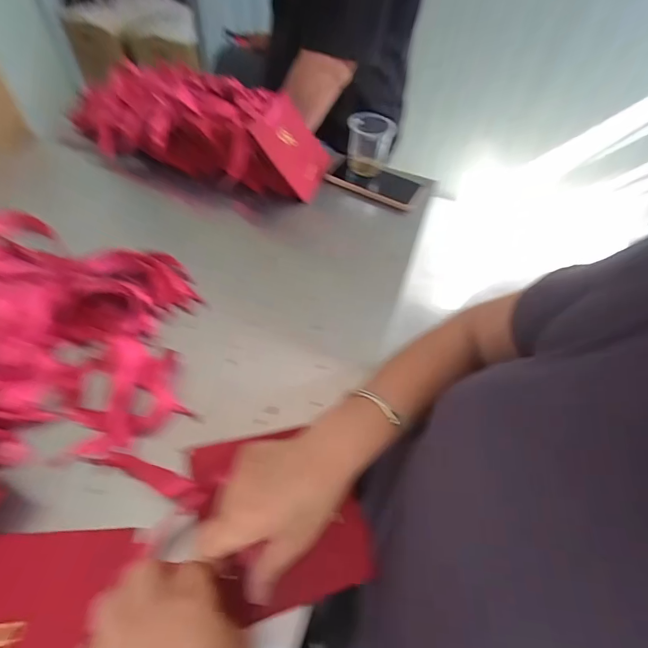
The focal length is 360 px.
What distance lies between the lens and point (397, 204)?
0.62 m

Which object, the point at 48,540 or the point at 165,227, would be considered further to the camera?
the point at 165,227

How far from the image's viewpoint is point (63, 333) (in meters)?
0.42

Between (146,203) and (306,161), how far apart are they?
29.3 centimetres

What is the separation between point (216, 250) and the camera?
68.9 cm

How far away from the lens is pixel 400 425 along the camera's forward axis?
1.004 ft

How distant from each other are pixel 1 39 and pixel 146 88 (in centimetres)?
85.4

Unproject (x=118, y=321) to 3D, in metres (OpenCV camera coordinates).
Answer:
(-0.240, -0.003, 0.427)

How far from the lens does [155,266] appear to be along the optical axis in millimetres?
472

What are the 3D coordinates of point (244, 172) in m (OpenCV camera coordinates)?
(-0.131, -0.248, 0.597)

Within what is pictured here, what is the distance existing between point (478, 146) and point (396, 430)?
1.84 meters

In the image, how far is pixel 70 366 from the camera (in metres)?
0.39

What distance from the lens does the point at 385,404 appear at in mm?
312

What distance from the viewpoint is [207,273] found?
0.70m

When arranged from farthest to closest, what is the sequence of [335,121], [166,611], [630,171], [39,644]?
[630,171] → [335,121] → [39,644] → [166,611]

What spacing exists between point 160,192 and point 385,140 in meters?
0.40

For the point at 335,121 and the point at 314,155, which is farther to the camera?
the point at 335,121

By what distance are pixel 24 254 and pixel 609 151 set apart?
2.25 meters

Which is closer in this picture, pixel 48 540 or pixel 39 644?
pixel 39 644

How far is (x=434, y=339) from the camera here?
33.8cm

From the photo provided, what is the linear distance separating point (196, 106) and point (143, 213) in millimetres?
202

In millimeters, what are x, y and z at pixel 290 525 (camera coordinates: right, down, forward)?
(-24, 141, 255)

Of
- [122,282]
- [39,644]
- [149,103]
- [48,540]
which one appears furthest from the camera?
[149,103]
